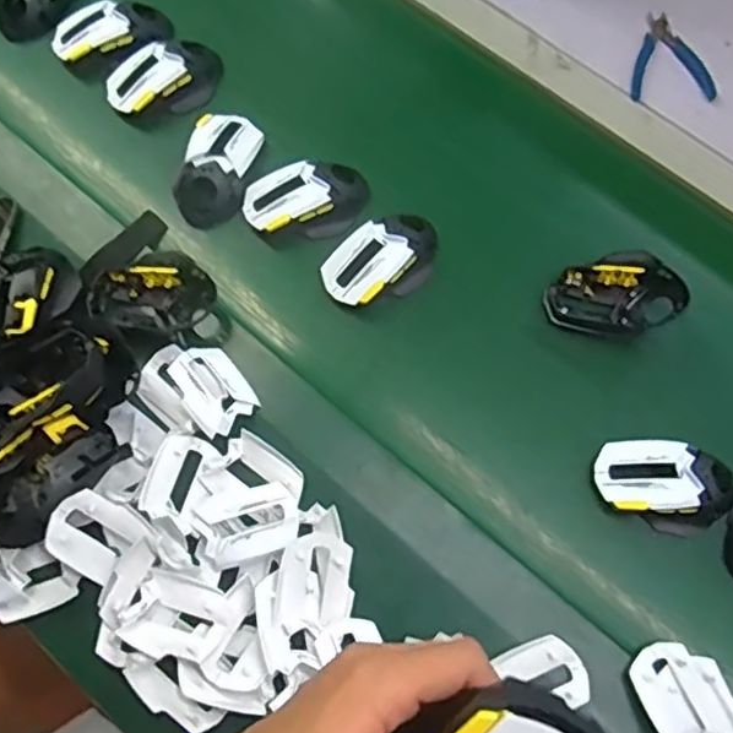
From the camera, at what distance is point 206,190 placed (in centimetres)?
71.5

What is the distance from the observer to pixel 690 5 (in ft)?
2.636

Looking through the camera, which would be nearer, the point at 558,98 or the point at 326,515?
the point at 326,515

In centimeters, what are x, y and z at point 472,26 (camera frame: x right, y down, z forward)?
(11.4, -36.7, 81.2)

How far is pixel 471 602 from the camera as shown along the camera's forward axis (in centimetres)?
59.7

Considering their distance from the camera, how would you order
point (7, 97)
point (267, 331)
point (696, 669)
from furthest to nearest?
point (7, 97) > point (267, 331) > point (696, 669)

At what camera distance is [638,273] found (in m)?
0.675

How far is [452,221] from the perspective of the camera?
30.20 inches

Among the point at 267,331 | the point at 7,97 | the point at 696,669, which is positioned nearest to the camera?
the point at 696,669

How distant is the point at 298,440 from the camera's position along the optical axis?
0.649 m

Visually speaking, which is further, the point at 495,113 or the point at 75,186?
the point at 495,113

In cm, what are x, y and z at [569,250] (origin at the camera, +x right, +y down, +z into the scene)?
(20.2, -11.5, 74.9)

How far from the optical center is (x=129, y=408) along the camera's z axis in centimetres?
64.3

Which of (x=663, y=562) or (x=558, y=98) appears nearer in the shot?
(x=663, y=562)

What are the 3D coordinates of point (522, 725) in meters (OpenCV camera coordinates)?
(0.053, 0.122, 0.256)

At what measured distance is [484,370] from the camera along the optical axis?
67.4 cm

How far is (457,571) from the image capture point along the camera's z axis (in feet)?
1.986

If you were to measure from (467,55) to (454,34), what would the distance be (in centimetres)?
2.8

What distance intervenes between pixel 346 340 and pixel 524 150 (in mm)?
300

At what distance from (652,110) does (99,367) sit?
1.935 ft

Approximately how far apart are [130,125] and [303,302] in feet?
0.868

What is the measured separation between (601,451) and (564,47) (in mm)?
441

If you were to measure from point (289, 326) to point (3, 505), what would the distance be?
28.1cm
